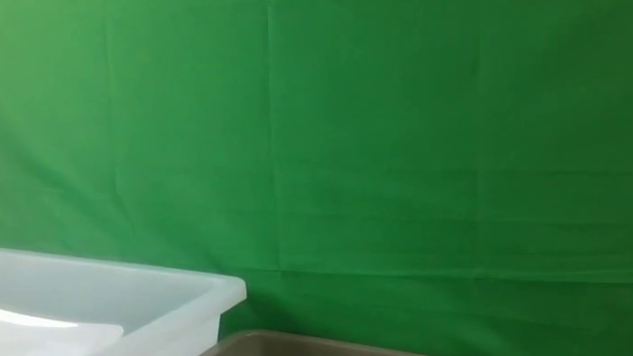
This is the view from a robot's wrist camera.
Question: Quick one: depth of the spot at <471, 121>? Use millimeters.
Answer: Approx. 711 millimeters

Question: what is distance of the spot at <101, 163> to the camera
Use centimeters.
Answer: Approx. 85.7 centimeters

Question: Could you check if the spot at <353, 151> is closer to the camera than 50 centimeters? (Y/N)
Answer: N

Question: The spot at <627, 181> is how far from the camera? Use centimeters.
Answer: Approx. 67.3 centimeters

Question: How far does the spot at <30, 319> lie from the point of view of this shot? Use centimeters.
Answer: Approx. 84.0 centimeters

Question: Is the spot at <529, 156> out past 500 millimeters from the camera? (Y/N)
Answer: Y

